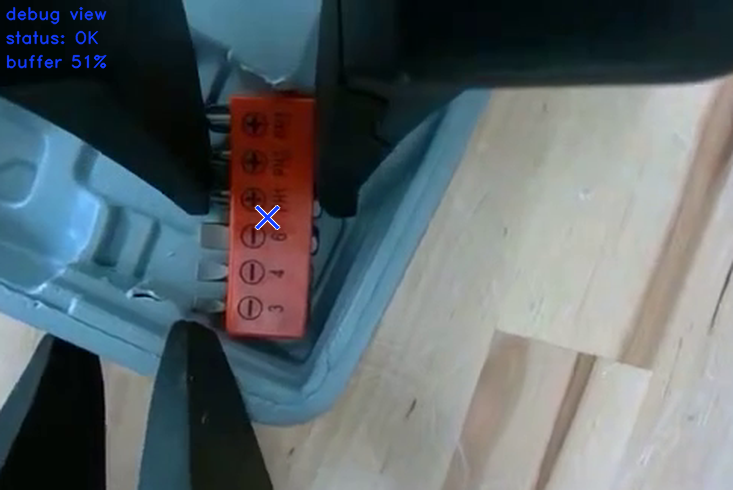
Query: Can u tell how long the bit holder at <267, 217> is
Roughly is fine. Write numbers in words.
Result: fifty-one millimetres
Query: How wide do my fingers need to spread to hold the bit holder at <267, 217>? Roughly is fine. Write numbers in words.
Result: eighteen millimetres
